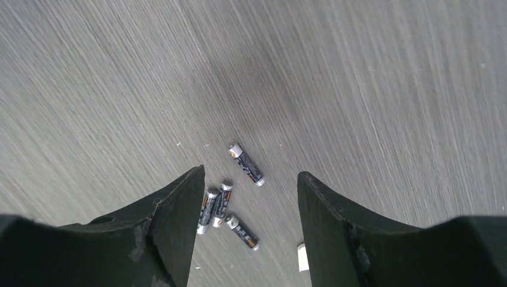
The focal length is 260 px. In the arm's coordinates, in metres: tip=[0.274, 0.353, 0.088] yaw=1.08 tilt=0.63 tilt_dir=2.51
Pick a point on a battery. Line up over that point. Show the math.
Battery: at (240, 155)
Going straight down, the gripper lands at: (242, 142)
Gap right in the picture ≈ -0.003 m
Gap up in the picture ≈ -0.009 m
Picture right, in the arm's axes = (cos(yaw), sin(yaw)) = (cos(1.08), sin(1.08)) = (0.471, 0.882)
Picture up, in the arm's axes = (-sin(yaw), cos(yaw)) = (-0.882, 0.471)
Move = gap right × picture right + gap up × picture up = -0.003 × (0.471, 0.882) + (-0.009) × (-0.882, 0.471) = (0.007, -0.007) m
Target = tip + move = (0.274, 0.353) + (0.007, -0.007) = (0.281, 0.346) m
Distance to move = √(0.007² + (-0.007)²) = 0.010 m
Lined up already (within 0.02 m)? 0.010 < 0.02, so yes
